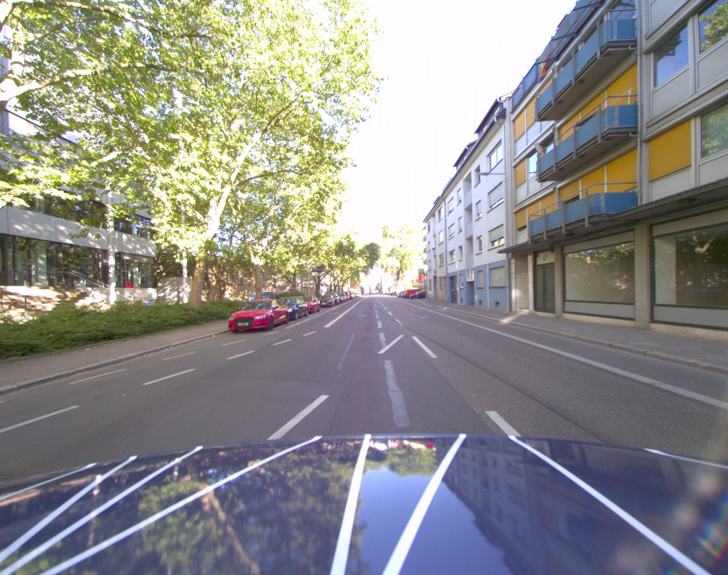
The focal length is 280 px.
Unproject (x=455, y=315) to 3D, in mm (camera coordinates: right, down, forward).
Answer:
(6343, 1920, 19238)

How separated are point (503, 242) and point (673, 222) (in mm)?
13141

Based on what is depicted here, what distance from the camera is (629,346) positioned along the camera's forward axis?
293 inches

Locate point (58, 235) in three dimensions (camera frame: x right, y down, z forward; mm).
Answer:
(-20959, -3503, 19750)

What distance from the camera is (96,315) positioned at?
10443 mm

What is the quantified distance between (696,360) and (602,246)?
596 cm

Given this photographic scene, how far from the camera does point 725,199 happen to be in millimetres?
6502

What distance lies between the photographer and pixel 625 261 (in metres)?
12.5

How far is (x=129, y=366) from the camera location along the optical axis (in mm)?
7537

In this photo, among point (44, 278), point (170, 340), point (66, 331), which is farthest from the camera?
point (44, 278)

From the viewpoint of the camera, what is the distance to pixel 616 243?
32.4ft

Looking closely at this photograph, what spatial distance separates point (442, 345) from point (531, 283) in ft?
31.6

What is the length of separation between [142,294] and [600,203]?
3354 cm

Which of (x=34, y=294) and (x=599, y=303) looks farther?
(x=34, y=294)

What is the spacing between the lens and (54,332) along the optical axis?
8381 millimetres

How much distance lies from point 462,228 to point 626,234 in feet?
59.5

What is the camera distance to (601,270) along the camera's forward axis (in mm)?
12577

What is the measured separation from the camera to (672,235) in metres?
8.03

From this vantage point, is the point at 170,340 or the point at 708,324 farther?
the point at 170,340

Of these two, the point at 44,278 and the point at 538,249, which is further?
the point at 44,278

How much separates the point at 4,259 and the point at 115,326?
15499mm

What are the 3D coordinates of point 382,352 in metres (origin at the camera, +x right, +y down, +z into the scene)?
(0.52, 1.81, 7.74)

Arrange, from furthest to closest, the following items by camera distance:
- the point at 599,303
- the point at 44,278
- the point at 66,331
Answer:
the point at 44,278, the point at 599,303, the point at 66,331
